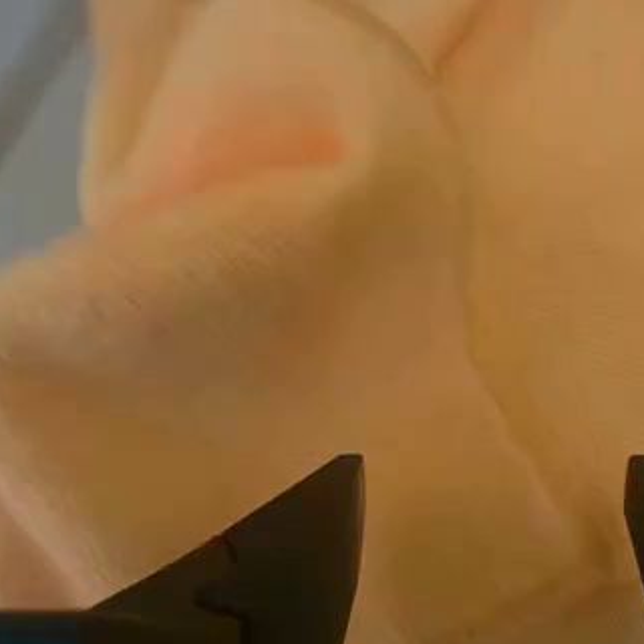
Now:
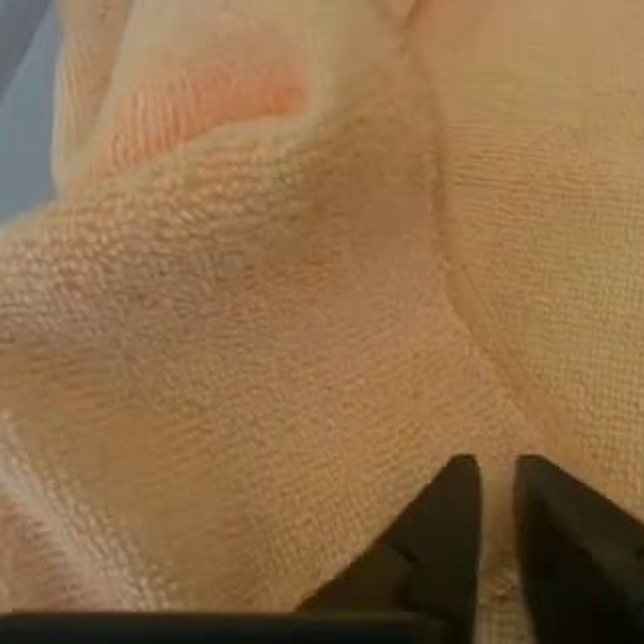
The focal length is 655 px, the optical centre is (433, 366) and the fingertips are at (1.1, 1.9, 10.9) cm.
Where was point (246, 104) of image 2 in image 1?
[282, 154]
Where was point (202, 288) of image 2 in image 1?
[227, 326]
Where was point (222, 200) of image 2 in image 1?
[254, 241]
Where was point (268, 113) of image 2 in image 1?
[305, 162]
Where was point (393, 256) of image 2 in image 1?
[412, 305]
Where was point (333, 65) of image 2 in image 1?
[371, 120]
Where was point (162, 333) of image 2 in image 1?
[182, 368]
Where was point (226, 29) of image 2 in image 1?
[268, 77]
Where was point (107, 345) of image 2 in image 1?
[126, 378]
